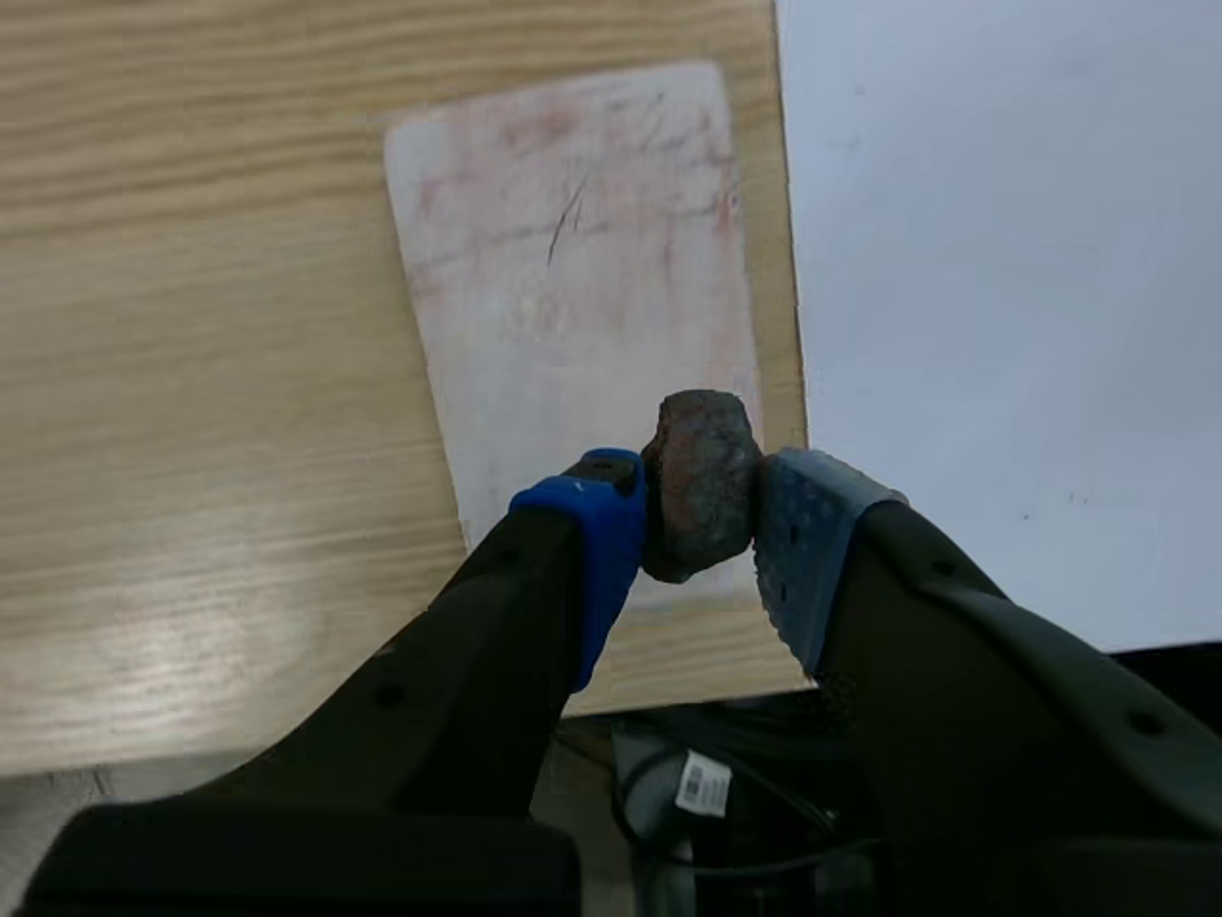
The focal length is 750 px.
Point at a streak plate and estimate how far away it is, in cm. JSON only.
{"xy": [575, 287], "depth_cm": 14.5}
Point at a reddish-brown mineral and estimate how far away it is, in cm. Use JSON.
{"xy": [705, 480], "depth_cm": 13.4}
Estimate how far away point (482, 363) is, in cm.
14.9
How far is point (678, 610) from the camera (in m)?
0.172
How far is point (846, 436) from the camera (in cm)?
16.3
